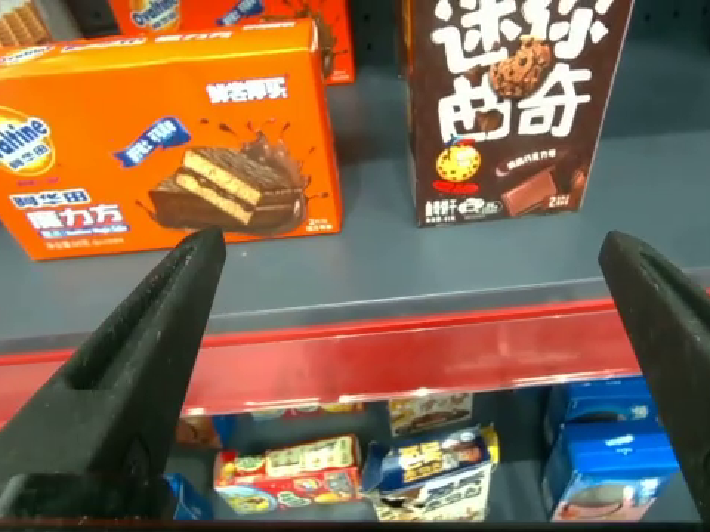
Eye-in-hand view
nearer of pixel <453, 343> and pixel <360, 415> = pixel <453, 343>
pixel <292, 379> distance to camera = 23.5 centimetres
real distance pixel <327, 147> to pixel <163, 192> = 9.0 centimetres
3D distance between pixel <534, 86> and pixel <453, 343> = 12.2 centimetres
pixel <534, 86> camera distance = 21.1 centimetres
